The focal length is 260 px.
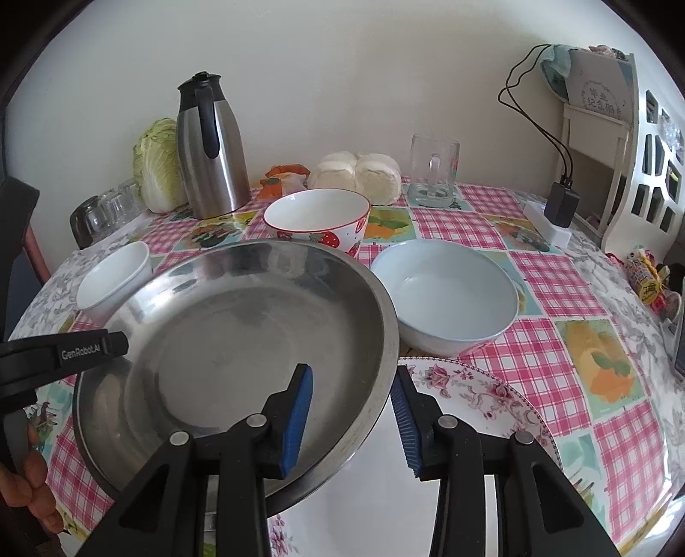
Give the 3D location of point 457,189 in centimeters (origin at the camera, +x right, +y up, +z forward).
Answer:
(22.3, 23.1, 46.8)

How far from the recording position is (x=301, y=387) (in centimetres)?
9.7

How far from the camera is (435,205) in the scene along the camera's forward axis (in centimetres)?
40.3

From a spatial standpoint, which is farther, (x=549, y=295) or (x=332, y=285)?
(x=549, y=295)

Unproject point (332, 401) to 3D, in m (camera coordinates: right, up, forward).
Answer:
(-0.008, -0.054, 0.136)

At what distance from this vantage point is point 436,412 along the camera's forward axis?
0.268 feet

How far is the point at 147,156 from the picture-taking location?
343mm

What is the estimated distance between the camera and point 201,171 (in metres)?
0.36

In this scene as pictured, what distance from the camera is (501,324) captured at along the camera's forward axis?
0.16 meters

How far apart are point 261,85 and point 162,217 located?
1.198 feet

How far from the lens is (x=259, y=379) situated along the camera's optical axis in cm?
15.3

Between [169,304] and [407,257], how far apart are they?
0.708ft

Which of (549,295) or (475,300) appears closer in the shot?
(475,300)

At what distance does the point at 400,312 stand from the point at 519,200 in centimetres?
45.3

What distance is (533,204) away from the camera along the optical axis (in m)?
0.38

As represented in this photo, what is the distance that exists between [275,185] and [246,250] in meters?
0.24

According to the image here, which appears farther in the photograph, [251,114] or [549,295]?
[251,114]

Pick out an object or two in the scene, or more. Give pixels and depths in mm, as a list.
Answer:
- floral plate [479, 394]: 150 mm
- strawberry-print bowl [319, 223]: 298 mm
- jug [211, 158]: 317 mm
